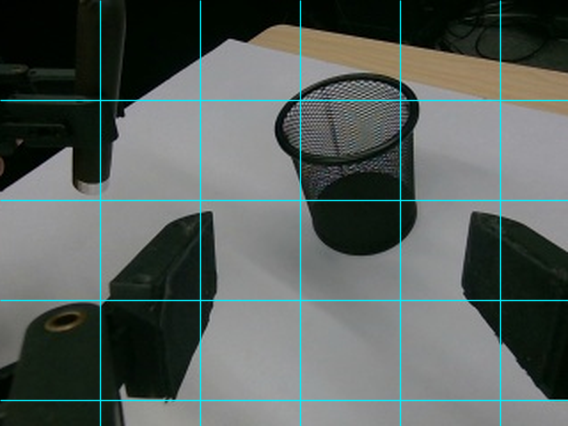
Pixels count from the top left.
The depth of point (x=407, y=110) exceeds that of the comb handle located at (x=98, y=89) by 62 mm.
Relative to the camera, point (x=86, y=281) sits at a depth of 341 mm.
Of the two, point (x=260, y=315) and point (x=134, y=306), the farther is point (x=260, y=315).
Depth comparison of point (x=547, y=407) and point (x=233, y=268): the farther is point (x=233, y=268).
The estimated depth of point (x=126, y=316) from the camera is 68 mm.
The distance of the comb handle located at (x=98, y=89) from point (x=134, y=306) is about 143 mm.
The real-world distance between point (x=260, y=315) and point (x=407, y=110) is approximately 170 mm.
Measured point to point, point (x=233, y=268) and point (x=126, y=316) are 240 mm apart.
